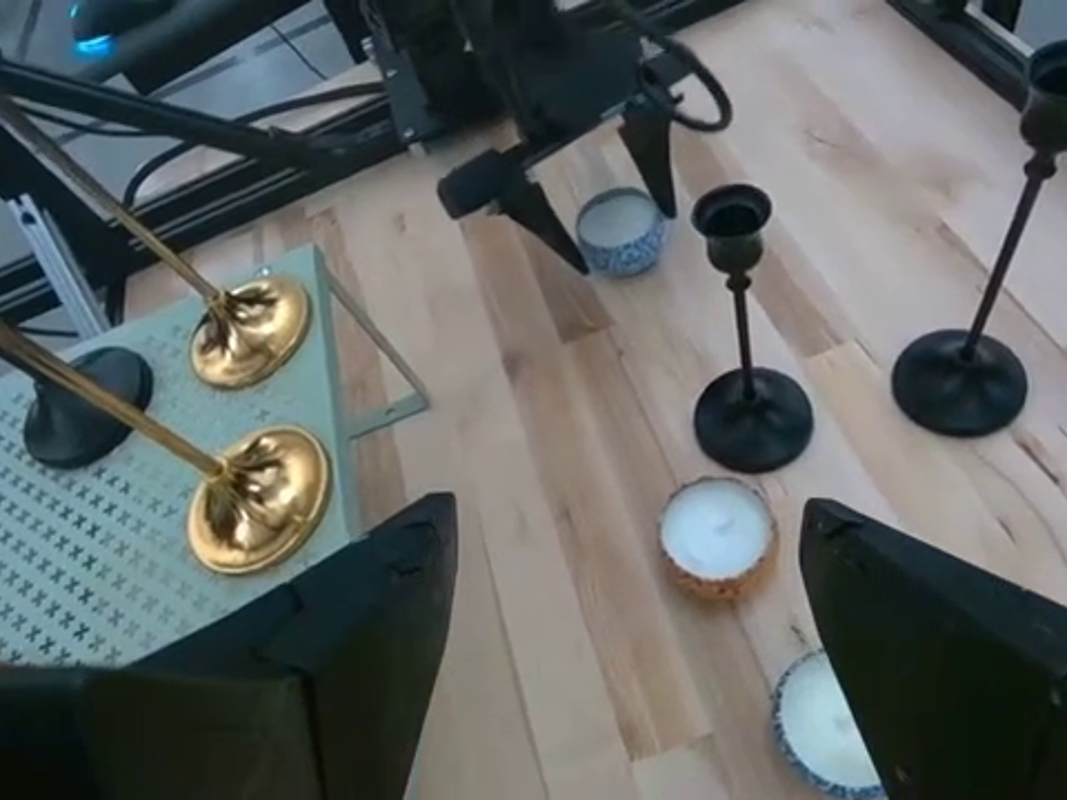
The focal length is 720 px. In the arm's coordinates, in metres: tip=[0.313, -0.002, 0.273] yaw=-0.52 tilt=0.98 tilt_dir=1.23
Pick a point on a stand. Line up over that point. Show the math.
Stand: at (752, 421)
Spot straight below the gripper: (745, 770)
Gap right in the image ≈ 0.028 m
Gap up in the image ≈ 0.179 m
Image right, in the arm's axes = (cos(yaw), sin(yaw)) = (cos(-0.52), sin(-0.52)) = (0.868, -0.497)
Image up, in the arm's axes = (-sin(yaw), cos(yaw)) = (0.497, 0.868)
Move = gap right × image right + gap up × image up = 0.028 × (0.868, -0.497) + 0.179 × (0.497, 0.868) = (0.113, 0.141) m
Target = tip + move = (0.313, -0.002) + (0.113, 0.141) = (0.426, 0.139) m
Distance to move = √(0.113² + 0.141²) = 0.181 m
Lined up before the move (within 0.02 m)? 0.181 ≥ 0.02, so no
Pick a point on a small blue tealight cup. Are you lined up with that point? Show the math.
Small blue tealight cup: at (623, 225)
Spot straight below the gripper: (745, 770)
Gap right in the image ≈ -0.035 m
Gap up in the image ≈ 0.333 m
Image right, in the arm's axes = (cos(yaw), sin(yaw)) = (cos(-0.52), sin(-0.52)) = (0.868, -0.497)
Image up, in the arm's axes = (-sin(yaw), cos(yaw)) = (0.497, 0.868)
Move = gap right × image right + gap up × image up = -0.035 × (0.868, -0.497) + 0.333 × (0.497, 0.868) = (0.135, 0.306) m
Target = tip + move = (0.313, -0.002) + (0.135, 0.306) = (0.448, 0.304) m
Distance to move = √(0.135² + 0.306²) = 0.334 m
Lined up (within 0.02 m)? 0.334 ≥ 0.02, so no
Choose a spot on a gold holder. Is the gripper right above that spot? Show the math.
Gold holder: at (247, 334)
Spot straight below the gripper: (745, 770)
Gap right in the image ≈ -0.201 m
Gap up in the image ≈ 0.174 m
Image right, in the arm's axes = (cos(yaw), sin(yaw)) = (cos(-0.52), sin(-0.52)) = (0.868, -0.497)
Image up, in the arm's axes = (-sin(yaw), cos(yaw)) = (0.497, 0.868)
Move = gap right × image right + gap up × image up = -0.201 × (0.868, -0.497) + 0.174 × (0.497, 0.868) = (-0.088, 0.251) m
Target = tip + move = (0.313, -0.002) + (-0.088, 0.251) = (0.225, 0.249) m
Distance to move = √((-0.088)² + 0.251²) = 0.266 m
Lined up (within 0.02 m)? 0.266 ≥ 0.02, so no
